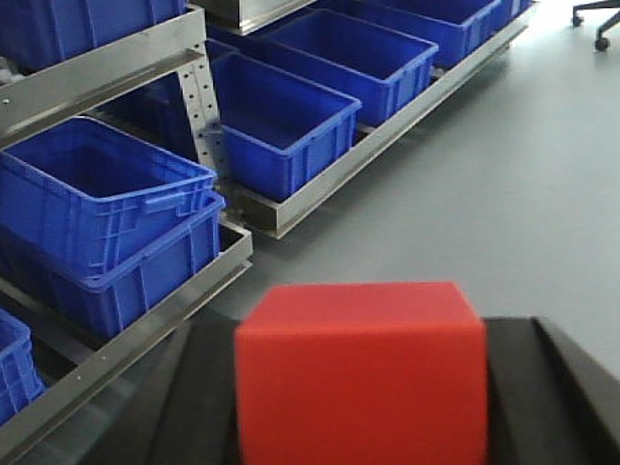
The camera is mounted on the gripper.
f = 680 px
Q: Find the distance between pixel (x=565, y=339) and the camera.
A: ~0.11 metres
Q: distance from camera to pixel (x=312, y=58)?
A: ~2.02 metres
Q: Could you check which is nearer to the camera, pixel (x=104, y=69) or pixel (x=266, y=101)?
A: pixel (x=104, y=69)
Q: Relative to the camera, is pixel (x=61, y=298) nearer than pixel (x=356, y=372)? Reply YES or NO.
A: NO
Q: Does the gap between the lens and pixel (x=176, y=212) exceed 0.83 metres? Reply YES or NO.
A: YES
